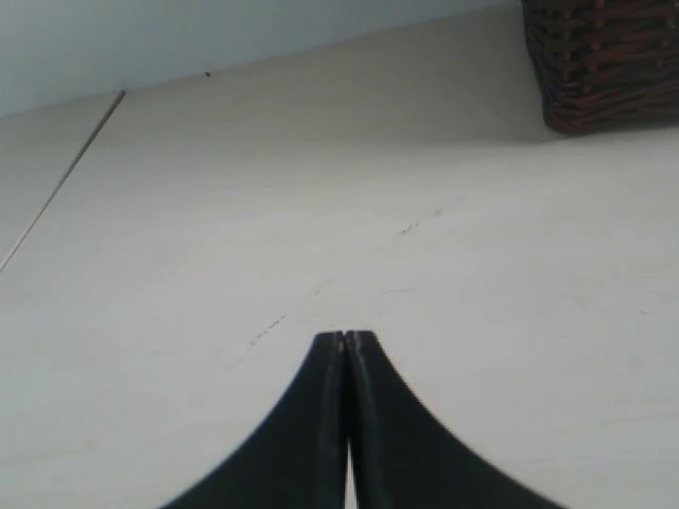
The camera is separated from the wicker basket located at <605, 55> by 35.0 cm.
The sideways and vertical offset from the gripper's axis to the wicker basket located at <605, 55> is 17.6 cm to the right and 5.8 cm up.
